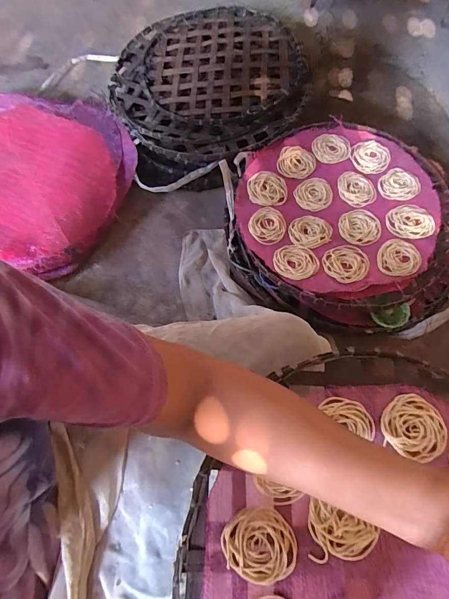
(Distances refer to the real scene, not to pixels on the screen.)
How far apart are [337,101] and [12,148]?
777mm

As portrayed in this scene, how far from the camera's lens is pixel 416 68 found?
920 millimetres

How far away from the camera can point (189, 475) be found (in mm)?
396

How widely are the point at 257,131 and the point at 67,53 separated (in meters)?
0.529

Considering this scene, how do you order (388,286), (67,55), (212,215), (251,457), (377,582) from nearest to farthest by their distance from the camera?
(251,457) < (377,582) < (388,286) < (212,215) < (67,55)

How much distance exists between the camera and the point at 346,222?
0.608m

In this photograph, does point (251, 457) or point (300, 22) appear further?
point (300, 22)

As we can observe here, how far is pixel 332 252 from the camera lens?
579 millimetres

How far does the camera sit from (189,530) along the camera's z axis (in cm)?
33.3

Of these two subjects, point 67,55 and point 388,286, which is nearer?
point 388,286

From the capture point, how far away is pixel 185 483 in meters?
0.392

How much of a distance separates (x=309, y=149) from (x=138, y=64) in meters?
0.442

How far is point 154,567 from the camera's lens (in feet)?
1.210

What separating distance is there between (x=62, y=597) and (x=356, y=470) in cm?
31.8

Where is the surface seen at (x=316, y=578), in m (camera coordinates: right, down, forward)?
(0.086, 0.262, 0.324)

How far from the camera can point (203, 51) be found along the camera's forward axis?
0.779 meters

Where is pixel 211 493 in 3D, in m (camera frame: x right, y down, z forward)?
(-0.013, 0.194, 0.347)

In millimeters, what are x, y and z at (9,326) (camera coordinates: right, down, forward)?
(-113, 14, 183)

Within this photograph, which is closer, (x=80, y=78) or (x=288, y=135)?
(x=288, y=135)

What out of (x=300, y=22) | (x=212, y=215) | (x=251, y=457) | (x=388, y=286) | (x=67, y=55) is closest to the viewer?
(x=251, y=457)

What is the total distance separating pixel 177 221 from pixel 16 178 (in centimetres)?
32.6

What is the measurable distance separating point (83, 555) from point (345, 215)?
60.5 cm

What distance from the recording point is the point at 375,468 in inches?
10.74
